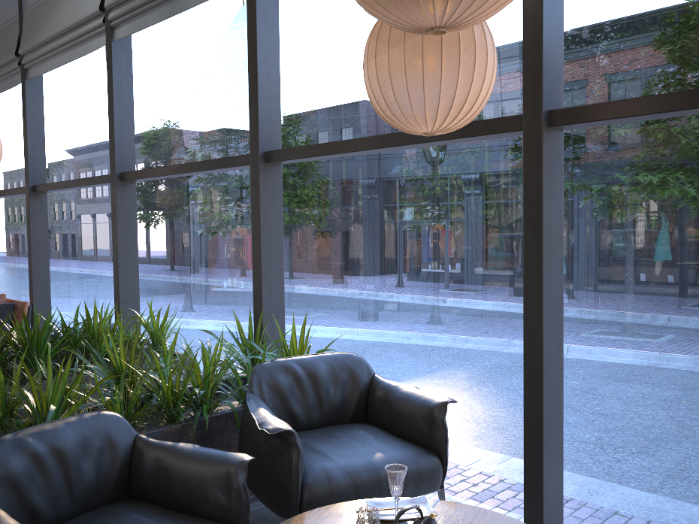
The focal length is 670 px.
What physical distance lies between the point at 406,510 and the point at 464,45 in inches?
59.4

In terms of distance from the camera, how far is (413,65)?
215 cm

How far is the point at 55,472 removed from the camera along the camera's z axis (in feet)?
8.60

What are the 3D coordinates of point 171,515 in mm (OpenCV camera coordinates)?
(-715, 1018, 2672)

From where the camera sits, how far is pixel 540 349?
3.08m

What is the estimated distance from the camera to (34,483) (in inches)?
100

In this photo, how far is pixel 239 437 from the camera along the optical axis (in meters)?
3.36

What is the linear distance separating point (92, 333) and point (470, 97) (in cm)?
350

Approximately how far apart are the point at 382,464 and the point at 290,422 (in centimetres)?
65

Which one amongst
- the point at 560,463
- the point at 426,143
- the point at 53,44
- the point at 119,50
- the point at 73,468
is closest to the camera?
the point at 73,468

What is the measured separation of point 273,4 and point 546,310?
9.24 feet

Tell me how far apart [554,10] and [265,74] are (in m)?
2.07

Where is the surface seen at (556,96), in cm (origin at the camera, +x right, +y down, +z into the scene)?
(96, -77, 311)

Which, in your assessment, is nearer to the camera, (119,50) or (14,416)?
(14,416)

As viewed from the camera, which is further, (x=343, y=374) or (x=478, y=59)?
(x=343, y=374)

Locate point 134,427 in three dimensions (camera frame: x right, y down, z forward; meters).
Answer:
(-1.07, 0.82, 3.31)

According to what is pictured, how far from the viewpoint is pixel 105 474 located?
281 centimetres

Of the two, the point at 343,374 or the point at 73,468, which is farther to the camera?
the point at 343,374

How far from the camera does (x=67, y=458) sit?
2.66 metres

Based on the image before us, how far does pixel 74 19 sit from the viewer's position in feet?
20.4

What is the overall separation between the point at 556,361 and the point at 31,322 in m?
6.29

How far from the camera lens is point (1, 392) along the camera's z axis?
301cm

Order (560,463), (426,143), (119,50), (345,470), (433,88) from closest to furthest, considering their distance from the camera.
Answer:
(433,88) → (345,470) → (560,463) → (426,143) → (119,50)
